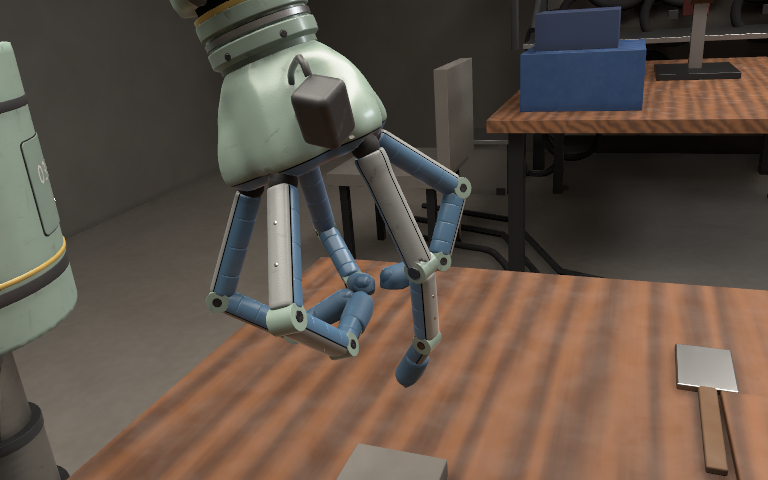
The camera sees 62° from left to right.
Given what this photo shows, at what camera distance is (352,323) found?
33.6 cm

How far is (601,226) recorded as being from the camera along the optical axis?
11.722 ft

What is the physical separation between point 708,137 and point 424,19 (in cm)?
241.6

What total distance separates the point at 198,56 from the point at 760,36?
13.095ft

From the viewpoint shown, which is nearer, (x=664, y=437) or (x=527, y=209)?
(x=664, y=437)

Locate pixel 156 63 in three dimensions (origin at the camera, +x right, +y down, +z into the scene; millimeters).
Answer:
(-1693, -1313, 4726)

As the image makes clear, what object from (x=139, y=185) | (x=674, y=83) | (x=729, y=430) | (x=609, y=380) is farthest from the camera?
(x=139, y=185)

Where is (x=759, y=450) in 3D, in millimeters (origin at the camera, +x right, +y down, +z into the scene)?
(343, 192, 579)

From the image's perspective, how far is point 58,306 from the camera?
2.625 ft

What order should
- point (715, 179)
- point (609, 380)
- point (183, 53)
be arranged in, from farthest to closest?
point (183, 53), point (715, 179), point (609, 380)

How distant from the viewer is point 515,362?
30.09 inches

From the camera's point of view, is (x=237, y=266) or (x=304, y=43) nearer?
(x=304, y=43)

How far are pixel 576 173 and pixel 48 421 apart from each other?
3.705m

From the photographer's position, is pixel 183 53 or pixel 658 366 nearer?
pixel 658 366

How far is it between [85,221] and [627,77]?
344.0 cm

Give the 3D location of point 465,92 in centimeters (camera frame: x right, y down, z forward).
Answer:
(38.9, -70.5, 303.5)

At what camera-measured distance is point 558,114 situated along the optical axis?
241.3cm

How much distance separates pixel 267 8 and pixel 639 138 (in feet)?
17.021

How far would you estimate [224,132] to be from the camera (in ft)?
1.084

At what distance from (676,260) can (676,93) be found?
2.751 feet

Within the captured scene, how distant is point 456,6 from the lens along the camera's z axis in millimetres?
5136

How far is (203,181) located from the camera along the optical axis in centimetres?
518.7

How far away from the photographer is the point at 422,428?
2.163ft
